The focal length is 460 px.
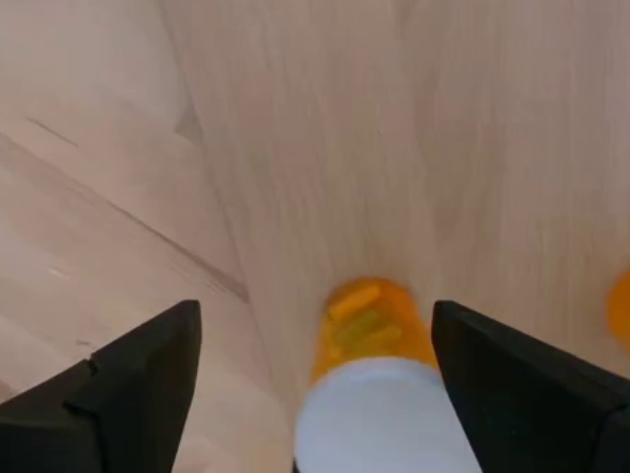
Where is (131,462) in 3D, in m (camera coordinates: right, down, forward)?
(-0.027, 0.033, 0.065)

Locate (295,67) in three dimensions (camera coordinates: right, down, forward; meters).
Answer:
(-0.006, -0.055, 0.148)

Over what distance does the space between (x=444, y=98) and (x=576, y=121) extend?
1.62 inches

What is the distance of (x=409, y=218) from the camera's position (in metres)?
0.161

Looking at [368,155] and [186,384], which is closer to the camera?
[186,384]

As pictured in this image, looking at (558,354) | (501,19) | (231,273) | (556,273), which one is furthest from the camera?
(231,273)

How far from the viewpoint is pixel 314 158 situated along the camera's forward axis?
6.15 inches

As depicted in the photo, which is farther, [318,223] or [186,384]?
[318,223]

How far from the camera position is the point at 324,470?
0.364ft

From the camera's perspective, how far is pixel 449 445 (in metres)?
0.108

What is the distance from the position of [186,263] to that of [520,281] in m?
0.144

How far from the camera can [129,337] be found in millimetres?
80

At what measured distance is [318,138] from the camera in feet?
0.507

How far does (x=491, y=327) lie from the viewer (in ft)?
0.300

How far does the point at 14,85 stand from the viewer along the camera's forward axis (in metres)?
0.199

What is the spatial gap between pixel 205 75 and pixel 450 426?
126 millimetres

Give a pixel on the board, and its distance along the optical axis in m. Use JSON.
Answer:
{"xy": [510, 108], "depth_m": 0.149}

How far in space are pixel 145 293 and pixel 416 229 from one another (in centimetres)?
14.0
